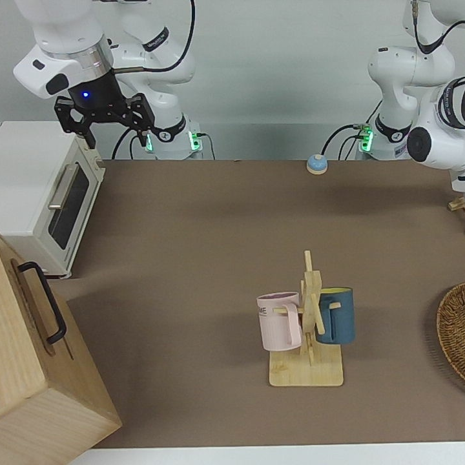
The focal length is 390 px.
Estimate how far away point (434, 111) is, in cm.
82.8
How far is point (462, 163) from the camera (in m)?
0.86
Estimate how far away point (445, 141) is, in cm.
80.9
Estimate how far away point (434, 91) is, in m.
0.85
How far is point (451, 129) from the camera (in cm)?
84.3
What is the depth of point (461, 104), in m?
0.77
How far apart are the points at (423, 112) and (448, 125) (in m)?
0.06
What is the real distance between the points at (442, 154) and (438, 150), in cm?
1.5
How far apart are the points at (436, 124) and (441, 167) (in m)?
0.09
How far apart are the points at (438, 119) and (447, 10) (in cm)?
22.0
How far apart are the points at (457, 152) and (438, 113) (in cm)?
8.9
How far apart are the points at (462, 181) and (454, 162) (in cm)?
9.0
